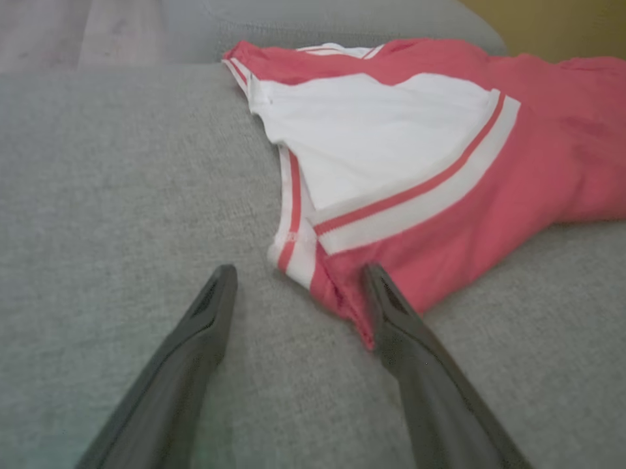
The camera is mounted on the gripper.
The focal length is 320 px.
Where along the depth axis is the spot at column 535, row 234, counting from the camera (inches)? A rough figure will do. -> 6 in from the camera.
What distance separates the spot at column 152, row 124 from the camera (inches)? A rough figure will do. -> The depth is 6 in.
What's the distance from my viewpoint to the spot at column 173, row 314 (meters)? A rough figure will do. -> Roughly 0.09 m from the viewpoint.
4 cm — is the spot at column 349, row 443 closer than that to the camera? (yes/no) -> No
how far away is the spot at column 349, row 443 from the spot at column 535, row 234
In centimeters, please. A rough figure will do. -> They're about 13 cm apart.
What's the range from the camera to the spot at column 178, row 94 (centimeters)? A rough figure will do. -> Estimated at 18 cm.
